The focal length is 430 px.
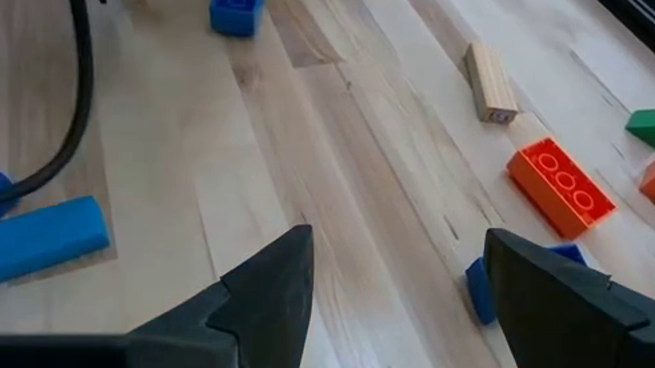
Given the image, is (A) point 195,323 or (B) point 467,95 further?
(B) point 467,95

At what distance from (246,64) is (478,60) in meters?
0.179

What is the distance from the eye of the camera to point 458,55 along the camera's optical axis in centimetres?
35.6

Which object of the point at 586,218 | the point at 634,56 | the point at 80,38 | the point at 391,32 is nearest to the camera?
the point at 586,218

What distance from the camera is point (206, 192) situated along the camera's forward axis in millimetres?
255

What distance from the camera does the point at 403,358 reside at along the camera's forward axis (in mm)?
216

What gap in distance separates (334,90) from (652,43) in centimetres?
34.0

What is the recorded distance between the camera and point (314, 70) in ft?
1.058

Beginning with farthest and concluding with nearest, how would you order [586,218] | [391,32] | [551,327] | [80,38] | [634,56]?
[634,56] > [391,32] > [80,38] > [586,218] > [551,327]

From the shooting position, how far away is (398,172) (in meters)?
0.280

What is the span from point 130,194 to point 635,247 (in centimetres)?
31.4

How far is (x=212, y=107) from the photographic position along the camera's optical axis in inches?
11.43

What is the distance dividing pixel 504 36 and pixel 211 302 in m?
0.390

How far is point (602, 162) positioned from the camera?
0.309m

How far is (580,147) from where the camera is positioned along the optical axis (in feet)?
1.030

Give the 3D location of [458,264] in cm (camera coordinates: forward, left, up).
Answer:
(24.8, -7.6, -4.7)

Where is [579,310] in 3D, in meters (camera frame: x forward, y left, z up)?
(0.065, -0.039, -0.020)

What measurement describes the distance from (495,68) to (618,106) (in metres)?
0.120

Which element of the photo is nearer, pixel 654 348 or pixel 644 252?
pixel 654 348

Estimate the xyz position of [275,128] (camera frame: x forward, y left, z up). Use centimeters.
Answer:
(28.7, 3.3, 3.6)

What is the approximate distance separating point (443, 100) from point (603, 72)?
175 millimetres

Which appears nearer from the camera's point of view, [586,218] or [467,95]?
[586,218]

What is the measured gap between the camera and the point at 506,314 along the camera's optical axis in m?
0.091
